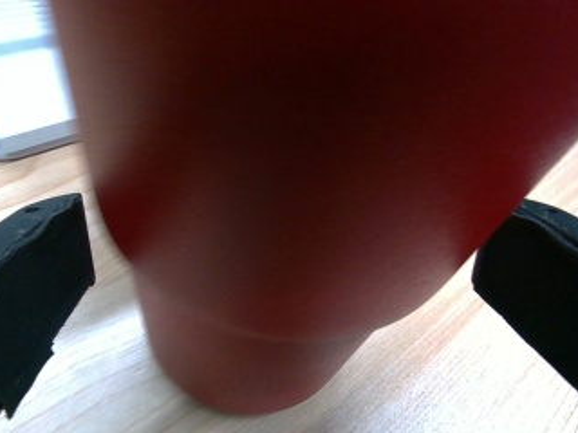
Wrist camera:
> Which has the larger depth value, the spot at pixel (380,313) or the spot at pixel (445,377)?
the spot at pixel (445,377)
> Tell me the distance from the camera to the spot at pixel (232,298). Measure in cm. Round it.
approximately 6 centimetres
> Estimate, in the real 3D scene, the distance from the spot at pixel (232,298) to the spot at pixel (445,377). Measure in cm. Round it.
approximately 12 centimetres
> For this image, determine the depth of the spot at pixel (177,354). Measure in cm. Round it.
approximately 10 centimetres
